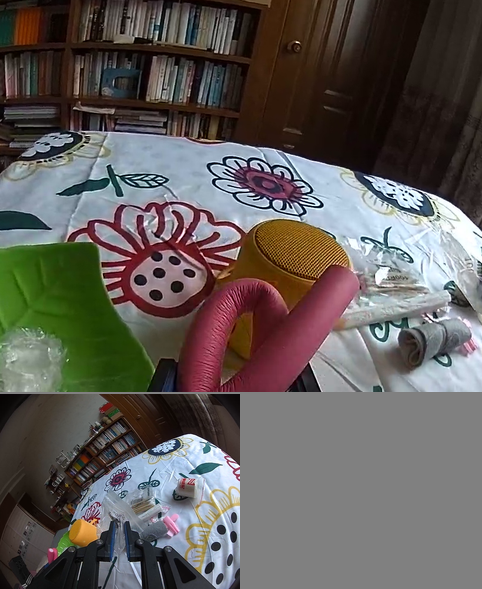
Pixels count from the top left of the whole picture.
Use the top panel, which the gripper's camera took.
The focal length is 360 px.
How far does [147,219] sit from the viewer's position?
1.142 feet

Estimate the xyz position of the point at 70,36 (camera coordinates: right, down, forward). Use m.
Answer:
(-0.713, -0.728, 1.342)

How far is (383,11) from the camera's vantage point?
1.681 meters

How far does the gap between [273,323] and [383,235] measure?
36.3 centimetres

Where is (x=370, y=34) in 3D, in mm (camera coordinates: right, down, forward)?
(680, -899, 1730)

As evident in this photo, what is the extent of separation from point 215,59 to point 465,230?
130.3cm

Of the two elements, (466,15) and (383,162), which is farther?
(383,162)

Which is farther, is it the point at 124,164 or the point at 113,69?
the point at 113,69

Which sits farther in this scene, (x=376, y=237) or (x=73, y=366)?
(x=376, y=237)

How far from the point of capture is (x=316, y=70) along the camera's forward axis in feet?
5.846

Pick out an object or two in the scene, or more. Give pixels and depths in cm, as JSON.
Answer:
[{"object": "wrapped ball", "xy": [28, 376], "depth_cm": 14.4}]

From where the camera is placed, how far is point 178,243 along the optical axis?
0.322m

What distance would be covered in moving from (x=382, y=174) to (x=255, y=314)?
6.018ft

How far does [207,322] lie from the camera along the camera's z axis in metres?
0.114

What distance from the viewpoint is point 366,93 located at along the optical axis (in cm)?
186.6

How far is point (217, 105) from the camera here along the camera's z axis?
1636mm

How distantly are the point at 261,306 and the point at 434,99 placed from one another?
5.711 feet

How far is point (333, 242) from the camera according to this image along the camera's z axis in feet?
0.748
